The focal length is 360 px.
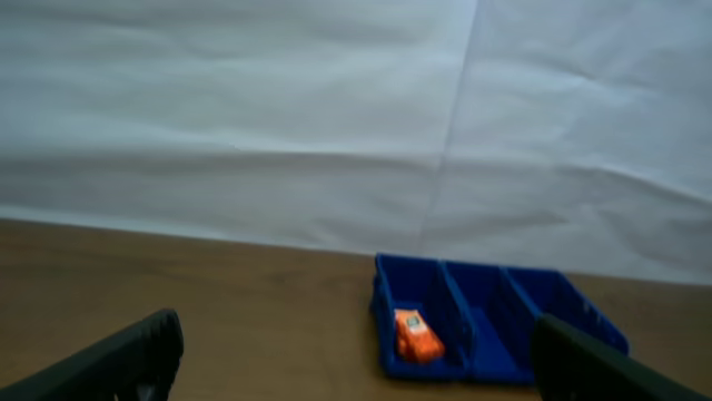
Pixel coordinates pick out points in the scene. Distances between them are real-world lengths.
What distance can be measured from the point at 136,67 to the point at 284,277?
39.6 centimetres

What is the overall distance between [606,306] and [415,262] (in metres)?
0.390

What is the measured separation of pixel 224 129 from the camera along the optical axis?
58.4 cm

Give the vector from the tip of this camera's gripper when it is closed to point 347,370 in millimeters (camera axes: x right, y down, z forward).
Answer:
(-1, 167, 335)

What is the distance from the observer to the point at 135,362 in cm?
8.2

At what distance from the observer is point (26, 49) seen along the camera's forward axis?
1.745 feet

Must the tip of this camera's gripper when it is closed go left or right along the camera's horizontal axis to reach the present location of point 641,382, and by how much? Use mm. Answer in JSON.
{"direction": "right", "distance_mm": 49}

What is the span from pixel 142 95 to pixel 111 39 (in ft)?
0.283

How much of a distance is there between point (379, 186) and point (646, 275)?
609 mm

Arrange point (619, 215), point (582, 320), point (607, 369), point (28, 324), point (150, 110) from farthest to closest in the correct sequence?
point (619, 215) > point (150, 110) > point (582, 320) > point (28, 324) > point (607, 369)

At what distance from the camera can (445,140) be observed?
604 mm

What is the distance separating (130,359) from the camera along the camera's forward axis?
0.264 feet

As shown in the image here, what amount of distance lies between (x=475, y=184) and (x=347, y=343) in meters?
0.353

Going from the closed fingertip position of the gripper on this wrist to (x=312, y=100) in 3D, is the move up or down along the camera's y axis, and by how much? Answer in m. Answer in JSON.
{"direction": "up", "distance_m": 0.196}

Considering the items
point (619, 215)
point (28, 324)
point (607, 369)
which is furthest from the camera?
point (619, 215)

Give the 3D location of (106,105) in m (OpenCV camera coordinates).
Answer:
(-0.381, -0.151, 0.562)

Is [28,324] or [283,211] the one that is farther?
[283,211]

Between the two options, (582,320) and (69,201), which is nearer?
(582,320)

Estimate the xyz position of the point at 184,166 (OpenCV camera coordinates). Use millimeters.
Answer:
(-275, -59, 602)

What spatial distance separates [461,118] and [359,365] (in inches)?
16.09

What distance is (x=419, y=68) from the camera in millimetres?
565

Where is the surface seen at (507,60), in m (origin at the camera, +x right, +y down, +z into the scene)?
(0.253, -0.223, 0.569)

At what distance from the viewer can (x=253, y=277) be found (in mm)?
568

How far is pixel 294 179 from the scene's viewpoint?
0.618m

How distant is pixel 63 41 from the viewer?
0.531 metres

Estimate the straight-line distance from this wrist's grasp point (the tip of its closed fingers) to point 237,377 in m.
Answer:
0.366

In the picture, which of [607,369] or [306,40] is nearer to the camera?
[607,369]
